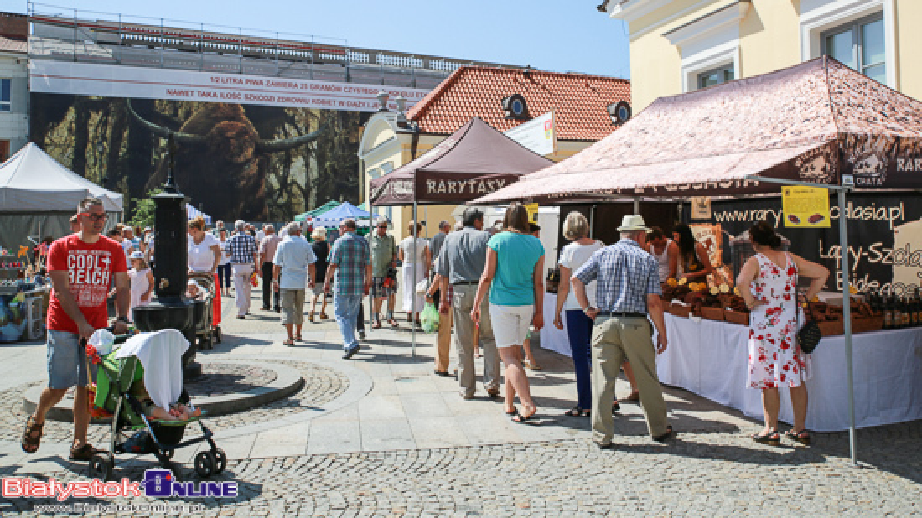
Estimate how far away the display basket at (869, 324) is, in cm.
559.6
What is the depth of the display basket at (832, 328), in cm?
550.0
